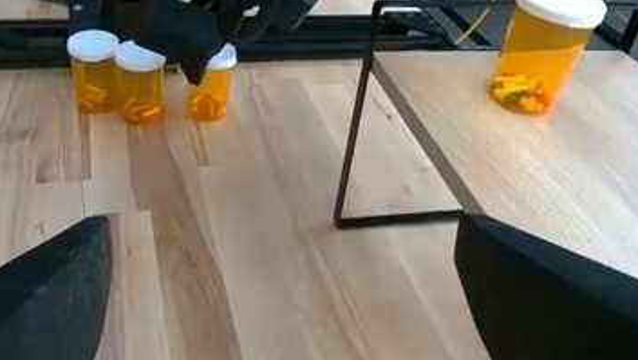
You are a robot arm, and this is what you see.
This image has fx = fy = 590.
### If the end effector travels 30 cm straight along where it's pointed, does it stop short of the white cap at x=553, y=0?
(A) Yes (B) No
B

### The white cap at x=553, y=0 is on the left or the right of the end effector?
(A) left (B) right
B

